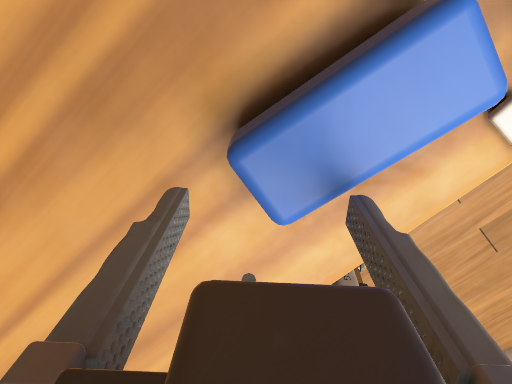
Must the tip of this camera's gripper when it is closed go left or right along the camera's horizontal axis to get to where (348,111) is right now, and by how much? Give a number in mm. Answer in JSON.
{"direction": "right", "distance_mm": 39}

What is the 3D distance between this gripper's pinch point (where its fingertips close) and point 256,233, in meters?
0.077

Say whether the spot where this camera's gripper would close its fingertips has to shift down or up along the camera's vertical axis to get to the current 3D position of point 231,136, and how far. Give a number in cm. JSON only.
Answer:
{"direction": "up", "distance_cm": 4.3}

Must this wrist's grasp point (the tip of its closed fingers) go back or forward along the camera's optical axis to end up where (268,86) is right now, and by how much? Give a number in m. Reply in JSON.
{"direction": "forward", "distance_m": 0.032}

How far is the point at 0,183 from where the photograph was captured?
9.03 inches

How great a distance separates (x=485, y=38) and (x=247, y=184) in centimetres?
13.1

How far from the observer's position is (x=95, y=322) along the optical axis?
8.1 centimetres

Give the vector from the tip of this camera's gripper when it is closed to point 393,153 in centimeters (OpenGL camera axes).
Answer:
(6.5, 2.7, -0.1)

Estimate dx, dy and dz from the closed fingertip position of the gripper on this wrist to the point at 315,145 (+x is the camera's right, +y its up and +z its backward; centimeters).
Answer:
(2.4, 3.1, 0.0)

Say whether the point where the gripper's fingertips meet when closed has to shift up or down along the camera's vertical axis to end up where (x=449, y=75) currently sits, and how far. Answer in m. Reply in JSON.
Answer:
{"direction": "up", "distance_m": 0.062}

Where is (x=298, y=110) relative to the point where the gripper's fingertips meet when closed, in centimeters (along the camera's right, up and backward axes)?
(1.5, 4.8, 0.5)

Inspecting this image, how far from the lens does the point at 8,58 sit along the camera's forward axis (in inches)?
7.73

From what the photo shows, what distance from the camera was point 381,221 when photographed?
0.453 ft

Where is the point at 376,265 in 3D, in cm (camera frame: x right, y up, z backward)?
(4.6, -2.8, -12.5)

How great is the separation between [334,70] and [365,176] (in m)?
0.057

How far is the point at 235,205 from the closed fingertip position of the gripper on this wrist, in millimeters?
68

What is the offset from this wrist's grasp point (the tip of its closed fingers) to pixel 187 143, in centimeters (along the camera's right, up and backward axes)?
(-5.1, 3.9, -4.7)

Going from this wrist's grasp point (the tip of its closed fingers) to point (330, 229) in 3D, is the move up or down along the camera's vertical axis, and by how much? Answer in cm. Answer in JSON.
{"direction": "down", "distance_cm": 2.0}

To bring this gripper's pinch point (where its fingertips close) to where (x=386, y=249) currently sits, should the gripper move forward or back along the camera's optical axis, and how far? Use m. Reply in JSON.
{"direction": "back", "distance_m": 0.049}

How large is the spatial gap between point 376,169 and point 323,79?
0.179ft
